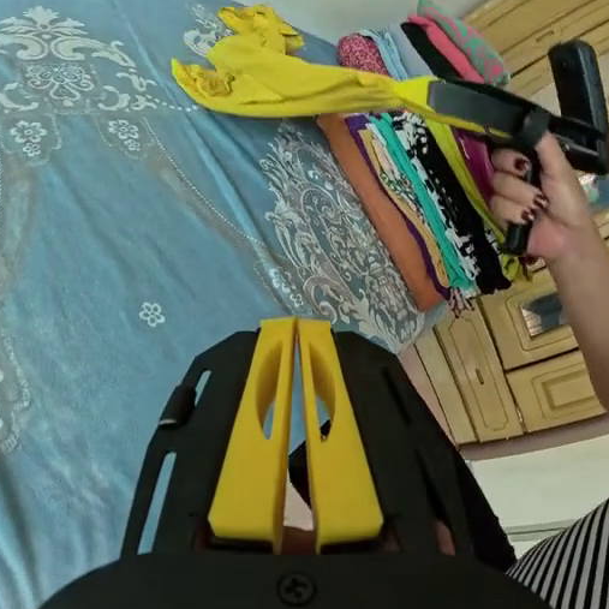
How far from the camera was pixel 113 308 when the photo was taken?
1.078ft

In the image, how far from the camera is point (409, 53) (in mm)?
1116

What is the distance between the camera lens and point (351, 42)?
1.157m

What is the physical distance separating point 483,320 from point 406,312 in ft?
4.572

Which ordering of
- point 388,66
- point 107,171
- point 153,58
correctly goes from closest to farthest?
point 107,171 < point 153,58 < point 388,66

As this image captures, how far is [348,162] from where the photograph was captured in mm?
791

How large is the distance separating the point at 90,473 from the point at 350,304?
494 millimetres

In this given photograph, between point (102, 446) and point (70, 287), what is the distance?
16.6 centimetres

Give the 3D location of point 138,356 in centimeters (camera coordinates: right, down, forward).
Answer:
(-17.4, 5.2, 32.7)

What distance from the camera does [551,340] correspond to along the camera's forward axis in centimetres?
163.0

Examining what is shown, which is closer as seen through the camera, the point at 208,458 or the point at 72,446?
the point at 208,458

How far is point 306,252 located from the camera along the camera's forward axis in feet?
1.950

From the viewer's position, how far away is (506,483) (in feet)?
6.364

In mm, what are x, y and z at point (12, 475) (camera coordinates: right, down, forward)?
(-252, 141, 199)

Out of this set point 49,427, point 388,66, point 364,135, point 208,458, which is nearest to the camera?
point 208,458

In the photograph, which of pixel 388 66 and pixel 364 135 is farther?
pixel 388 66

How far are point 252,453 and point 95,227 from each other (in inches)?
14.92

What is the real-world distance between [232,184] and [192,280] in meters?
0.207

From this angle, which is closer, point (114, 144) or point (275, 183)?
point (114, 144)

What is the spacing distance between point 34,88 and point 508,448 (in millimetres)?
2707

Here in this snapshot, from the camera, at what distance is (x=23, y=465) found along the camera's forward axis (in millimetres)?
209

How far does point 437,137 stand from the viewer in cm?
65.3

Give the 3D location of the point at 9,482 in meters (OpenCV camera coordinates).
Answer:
(-0.254, 0.146, 0.194)
